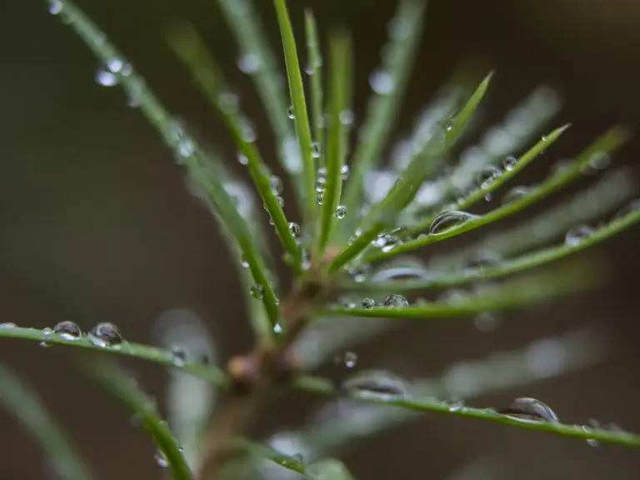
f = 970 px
Query: please estimate depth for the green pine needle at [517, 204]
(in cm)
Result: 6.1 centimetres
Query: How far apart, point to point, are the green pine needle at [517, 204] and the water droplet at [376, 385]? (in cm)
Result: 2.1 centimetres
Query: At what distance from the camera does the water droplet at [376, 385] appear? (in cm)
Result: 7.4 centimetres
